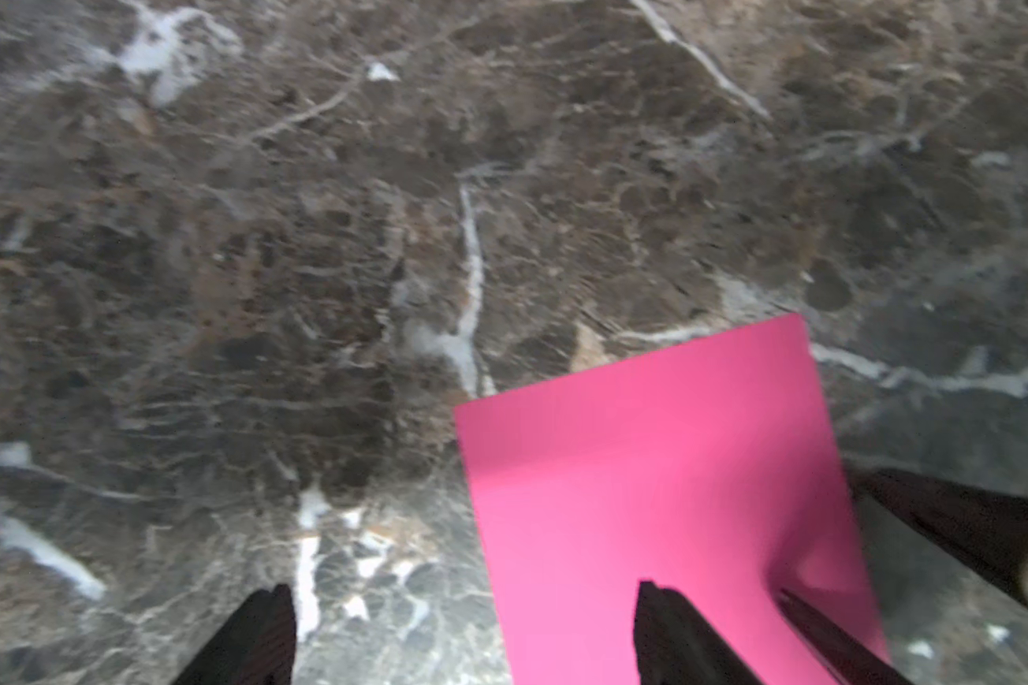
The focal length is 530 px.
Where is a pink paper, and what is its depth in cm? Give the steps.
Position in the image: (656, 468)
Edge pixels: (497, 610), (855, 524)
Span in the image = √((855 - 497)² + (610 - 524)²) = 368 px
True span ≈ 11.7 cm
Distance = focal length · true span / span in the image = 530 · 11.7 / 368 = 16.9 cm
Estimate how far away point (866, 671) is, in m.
0.108
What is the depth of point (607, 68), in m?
0.169
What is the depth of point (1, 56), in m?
0.146
